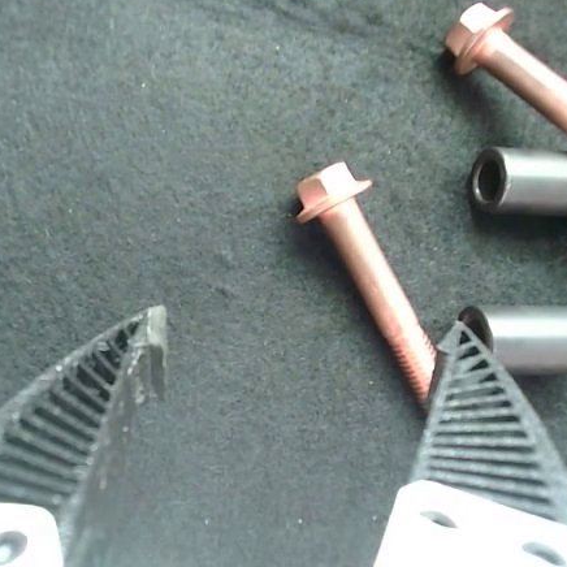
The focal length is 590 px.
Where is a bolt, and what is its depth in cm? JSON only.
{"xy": [367, 275], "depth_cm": 15.1}
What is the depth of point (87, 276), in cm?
15.3
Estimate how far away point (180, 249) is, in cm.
15.7
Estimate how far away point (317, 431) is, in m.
0.152
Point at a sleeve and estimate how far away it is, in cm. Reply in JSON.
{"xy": [546, 338], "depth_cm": 14.7}
